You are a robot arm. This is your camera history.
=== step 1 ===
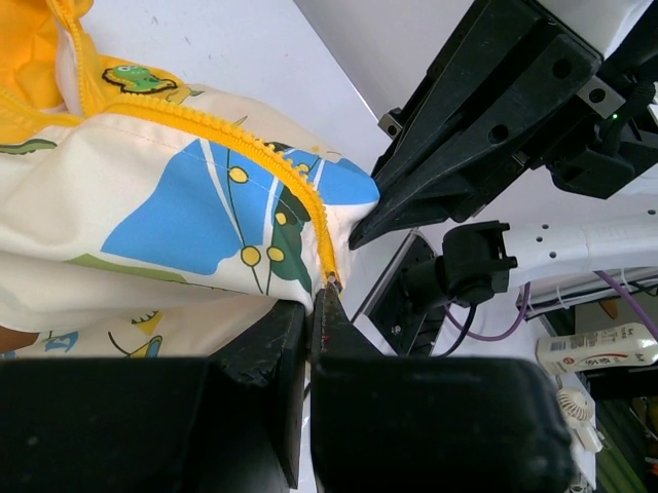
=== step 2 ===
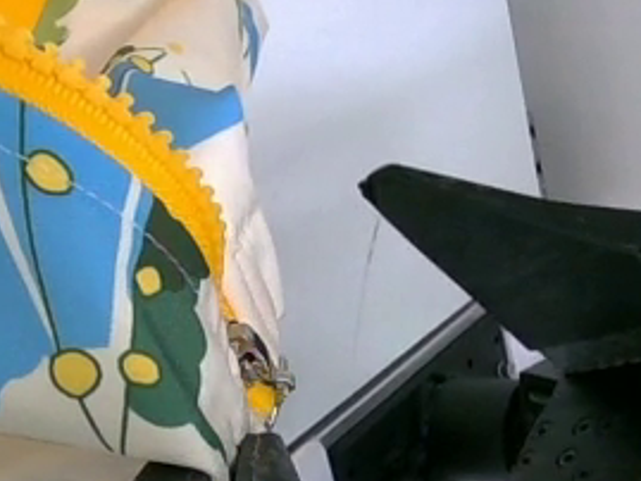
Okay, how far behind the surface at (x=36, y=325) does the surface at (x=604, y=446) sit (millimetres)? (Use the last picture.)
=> 106
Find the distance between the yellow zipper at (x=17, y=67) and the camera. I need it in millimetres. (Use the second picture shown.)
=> 117
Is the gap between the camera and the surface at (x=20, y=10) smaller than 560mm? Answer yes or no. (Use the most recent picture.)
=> Yes
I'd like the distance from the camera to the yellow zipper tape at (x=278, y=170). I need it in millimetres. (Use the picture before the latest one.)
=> 123
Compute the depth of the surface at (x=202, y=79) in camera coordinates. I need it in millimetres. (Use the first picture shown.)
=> 457
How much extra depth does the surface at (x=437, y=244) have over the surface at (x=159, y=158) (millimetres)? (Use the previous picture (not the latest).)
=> 546
